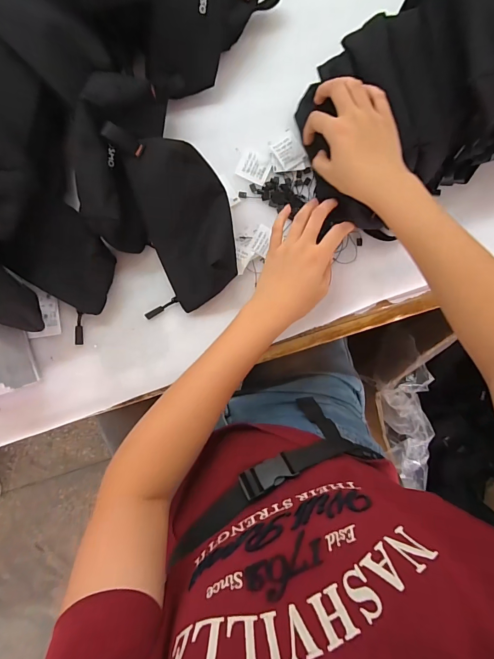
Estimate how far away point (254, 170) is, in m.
0.447
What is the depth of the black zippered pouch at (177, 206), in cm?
39.9
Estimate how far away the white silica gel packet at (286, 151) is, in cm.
44.5
